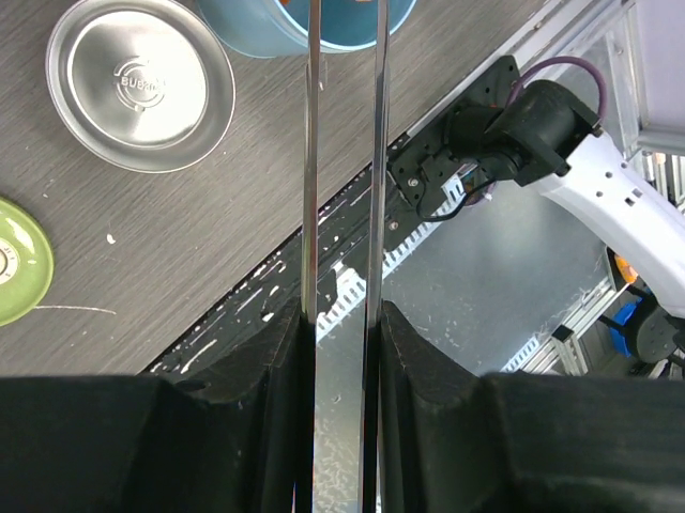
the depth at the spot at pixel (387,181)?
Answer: Roughly 46.8 centimetres.
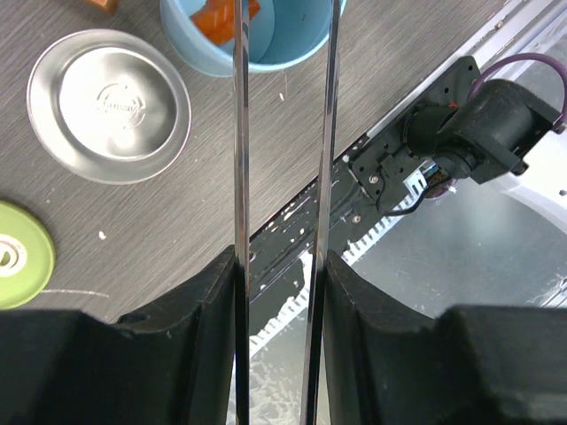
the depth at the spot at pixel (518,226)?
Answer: Roughly 54.8 centimetres.
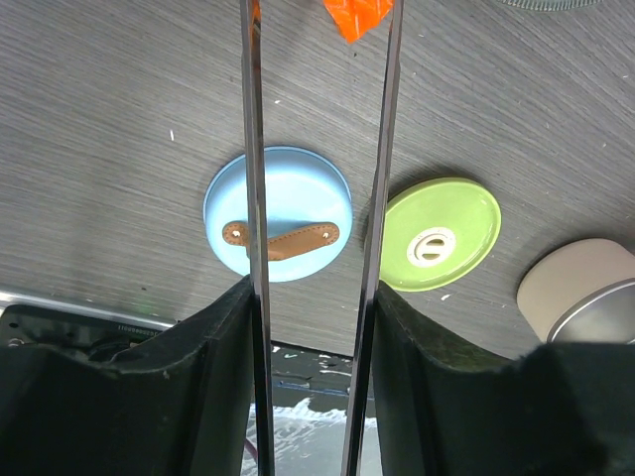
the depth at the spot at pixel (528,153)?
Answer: Roughly 29.9 centimetres.
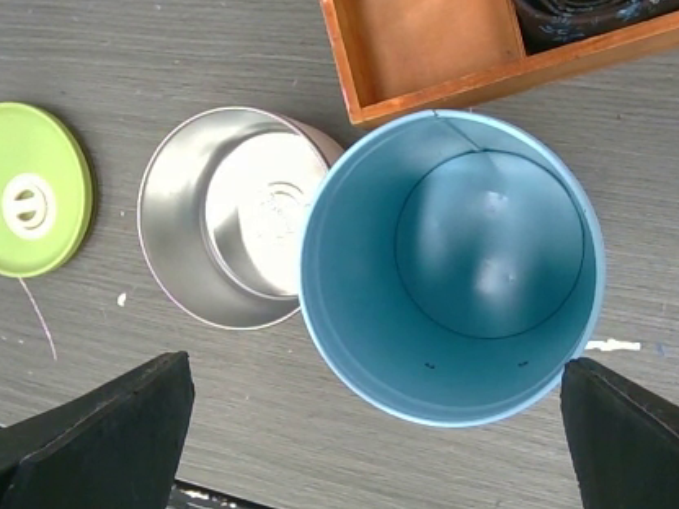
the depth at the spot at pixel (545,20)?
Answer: Roughly 27.6 centimetres.
